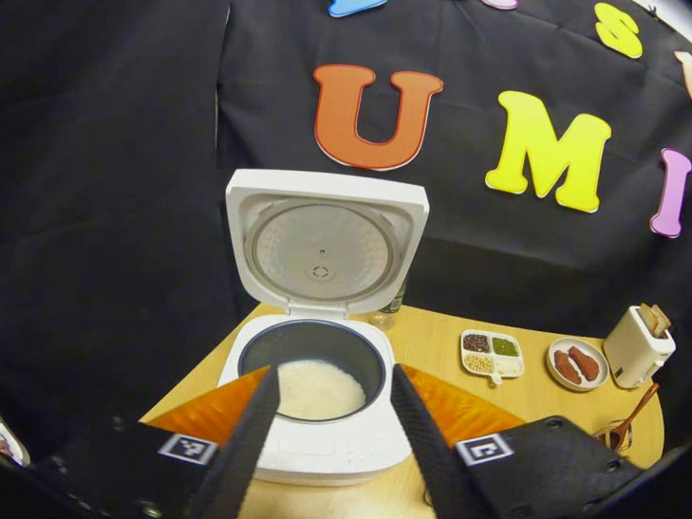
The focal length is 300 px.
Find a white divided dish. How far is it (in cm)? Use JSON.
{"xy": [476, 360], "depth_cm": 52.2}
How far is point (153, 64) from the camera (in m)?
0.45
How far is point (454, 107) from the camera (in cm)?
58.6
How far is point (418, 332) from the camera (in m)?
0.62
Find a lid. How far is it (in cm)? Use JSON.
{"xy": [325, 227], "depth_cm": 35.1}
